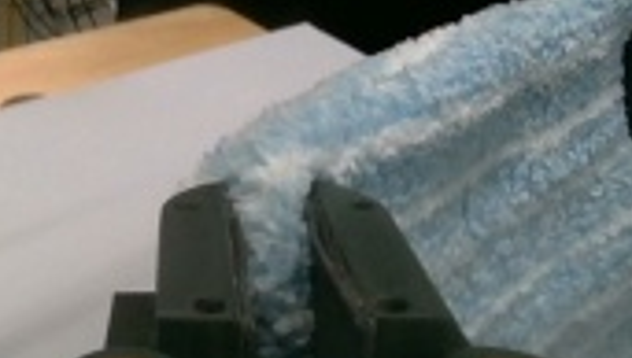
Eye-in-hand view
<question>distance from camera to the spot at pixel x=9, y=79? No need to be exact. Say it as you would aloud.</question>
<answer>Twenty-one inches</answer>
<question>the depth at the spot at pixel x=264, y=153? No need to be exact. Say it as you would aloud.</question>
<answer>Four inches</answer>
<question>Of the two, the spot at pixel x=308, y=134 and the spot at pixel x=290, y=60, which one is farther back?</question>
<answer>The spot at pixel x=290, y=60</answer>
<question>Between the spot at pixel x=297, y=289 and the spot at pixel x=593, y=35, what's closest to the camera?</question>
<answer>The spot at pixel x=297, y=289</answer>
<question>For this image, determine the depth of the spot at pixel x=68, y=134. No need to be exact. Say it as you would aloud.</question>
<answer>Eighteen inches</answer>
